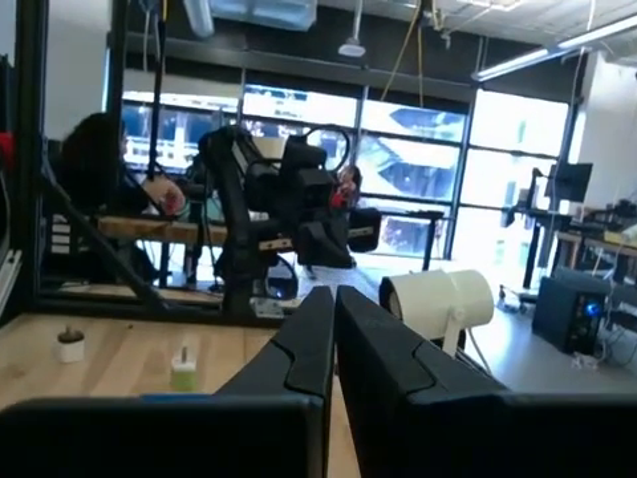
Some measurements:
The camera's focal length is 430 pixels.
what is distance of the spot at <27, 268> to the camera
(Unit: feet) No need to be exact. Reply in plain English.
That's 2ft.
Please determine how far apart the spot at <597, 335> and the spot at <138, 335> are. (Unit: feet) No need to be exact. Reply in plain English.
Roughly 11ft.
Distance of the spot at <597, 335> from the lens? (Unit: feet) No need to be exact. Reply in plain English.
It's about 10ft away.
